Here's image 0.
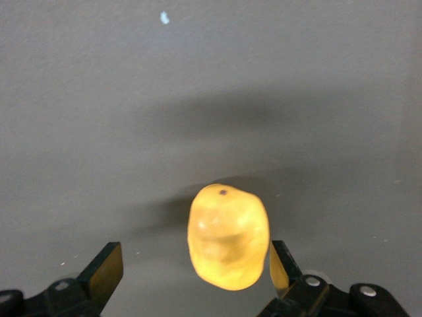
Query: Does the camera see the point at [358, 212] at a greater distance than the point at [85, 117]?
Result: yep
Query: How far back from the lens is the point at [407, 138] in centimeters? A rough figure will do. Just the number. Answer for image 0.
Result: 21
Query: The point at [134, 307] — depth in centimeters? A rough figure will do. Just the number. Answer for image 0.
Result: 24
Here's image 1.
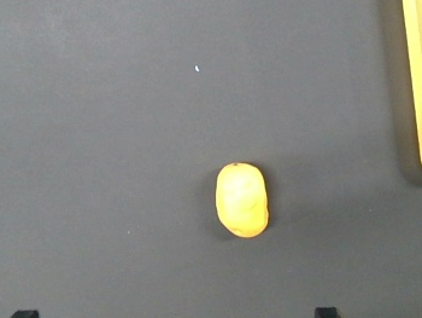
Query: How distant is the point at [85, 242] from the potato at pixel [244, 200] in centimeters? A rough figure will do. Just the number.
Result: 21
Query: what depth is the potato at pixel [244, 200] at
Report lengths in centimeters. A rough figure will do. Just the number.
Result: 52
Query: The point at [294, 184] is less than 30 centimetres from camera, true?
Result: nope
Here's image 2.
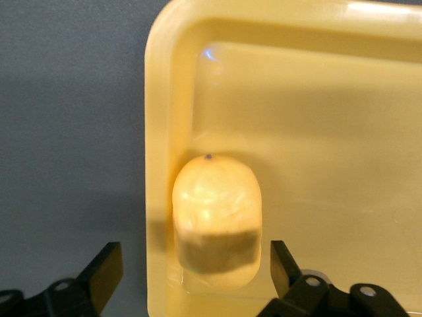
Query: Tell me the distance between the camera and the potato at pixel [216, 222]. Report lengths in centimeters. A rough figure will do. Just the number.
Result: 15
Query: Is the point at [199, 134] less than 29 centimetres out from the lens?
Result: yep
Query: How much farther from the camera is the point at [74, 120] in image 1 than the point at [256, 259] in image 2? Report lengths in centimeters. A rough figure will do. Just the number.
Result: 39
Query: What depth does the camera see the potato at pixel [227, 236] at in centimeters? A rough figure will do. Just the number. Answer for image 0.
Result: 16
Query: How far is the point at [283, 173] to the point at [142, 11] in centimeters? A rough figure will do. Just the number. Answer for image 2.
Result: 14
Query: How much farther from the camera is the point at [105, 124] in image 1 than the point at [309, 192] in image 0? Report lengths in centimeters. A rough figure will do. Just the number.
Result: 34
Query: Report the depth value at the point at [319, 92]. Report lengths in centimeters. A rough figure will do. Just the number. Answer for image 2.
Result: 16
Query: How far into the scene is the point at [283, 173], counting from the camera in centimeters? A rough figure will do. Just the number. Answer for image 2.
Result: 18
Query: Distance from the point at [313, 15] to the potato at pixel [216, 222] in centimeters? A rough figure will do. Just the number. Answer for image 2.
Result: 12
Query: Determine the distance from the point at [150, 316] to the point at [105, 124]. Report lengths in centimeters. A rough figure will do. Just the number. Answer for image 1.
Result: 26
